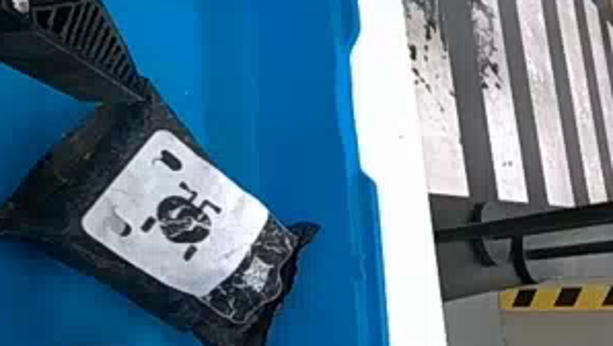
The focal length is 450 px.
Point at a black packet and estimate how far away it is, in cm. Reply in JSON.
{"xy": [126, 202], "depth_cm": 18.0}
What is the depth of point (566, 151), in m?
3.29
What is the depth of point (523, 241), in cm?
241.2
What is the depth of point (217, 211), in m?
0.20
